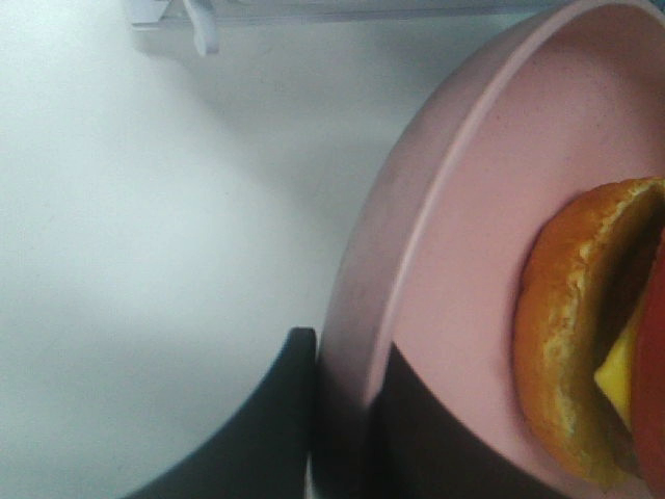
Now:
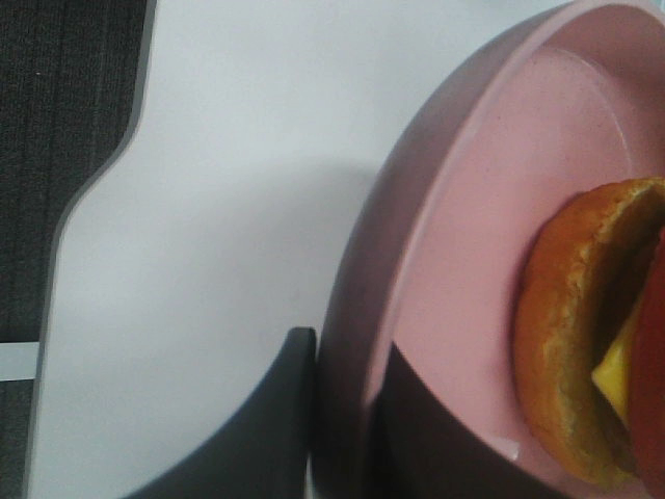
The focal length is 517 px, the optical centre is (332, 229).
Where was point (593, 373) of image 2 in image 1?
moved
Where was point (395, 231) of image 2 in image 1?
moved
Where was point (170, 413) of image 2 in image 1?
out of view
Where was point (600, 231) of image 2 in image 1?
moved
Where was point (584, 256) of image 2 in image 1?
moved
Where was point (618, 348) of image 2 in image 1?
moved
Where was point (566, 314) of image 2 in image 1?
moved
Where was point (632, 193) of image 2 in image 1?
moved
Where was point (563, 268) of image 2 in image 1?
moved
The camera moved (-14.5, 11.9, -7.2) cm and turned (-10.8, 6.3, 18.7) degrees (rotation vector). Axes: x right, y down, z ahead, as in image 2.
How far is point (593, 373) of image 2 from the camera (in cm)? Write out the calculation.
Same point in image 1: it moved, so can't triangulate
Estimated depth: about 13.4 cm
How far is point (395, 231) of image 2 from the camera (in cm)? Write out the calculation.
Same point in image 1: it moved, so can't triangulate
Estimated depth: about 8.7 cm
